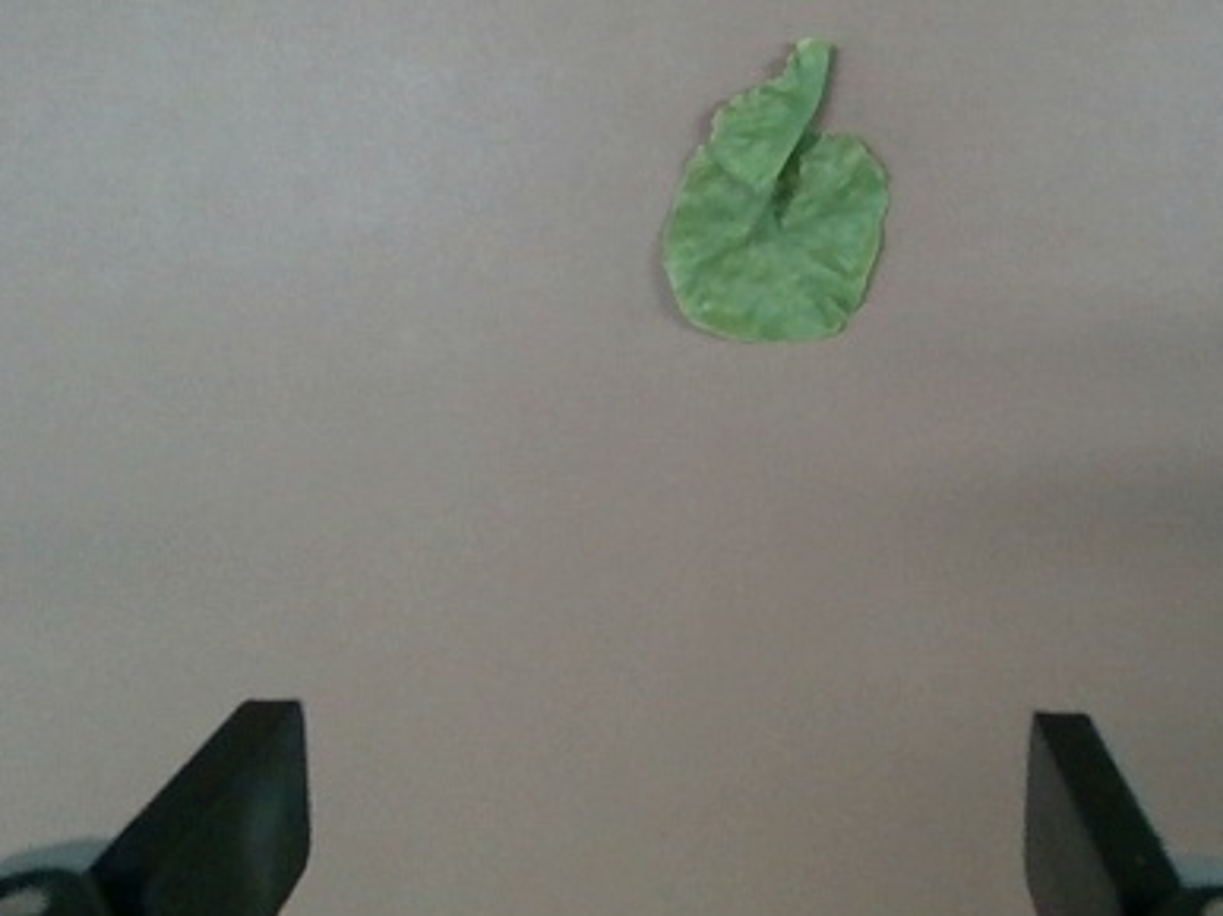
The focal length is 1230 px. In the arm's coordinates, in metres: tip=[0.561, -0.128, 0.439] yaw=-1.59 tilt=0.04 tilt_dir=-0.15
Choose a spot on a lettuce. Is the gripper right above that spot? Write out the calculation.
Lettuce: at (782, 210)
Going straight down, the gripper lands at: (722, 395)
Offset right in the picture: about 0.031 m
Offset up in the picture: about 0.092 m
Picture right, in the arm's axes = (cos(yaw), sin(yaw)) = (cos(-1.59), sin(-1.59)) = (-0.019, -1.000)
Picture up, in the arm's axes = (-sin(yaw), cos(yaw)) = (1.000, -0.019)
Move = offset right * picture right + offset up * picture up = 0.031 * (-0.019, -1.000) + 0.092 * (1.000, -0.019) = (0.091, -0.033) m
Goal = tip + move = (0.561, -0.128) + (0.091, -0.033) = (0.652, -0.161) m
Distance to move = sqrt(0.091^2 + (-0.033)^2) = 0.097 m
Lined up (within 0.02 m)? 0.097 >= 0.02, so no
